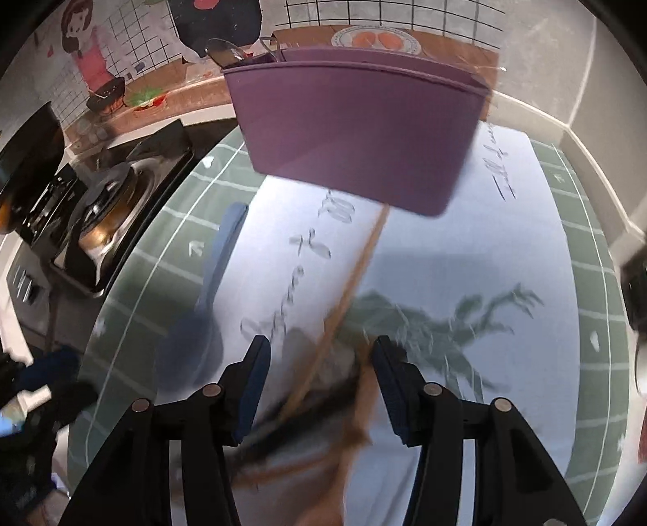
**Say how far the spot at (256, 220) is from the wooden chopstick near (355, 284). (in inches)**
3.7 inches

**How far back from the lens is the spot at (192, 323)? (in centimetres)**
15.2 centimetres

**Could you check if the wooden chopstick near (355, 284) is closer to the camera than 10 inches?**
Yep

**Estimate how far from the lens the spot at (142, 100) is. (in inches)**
13.8 inches

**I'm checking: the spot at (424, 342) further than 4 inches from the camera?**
Yep

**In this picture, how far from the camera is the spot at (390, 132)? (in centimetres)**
13.7 centimetres

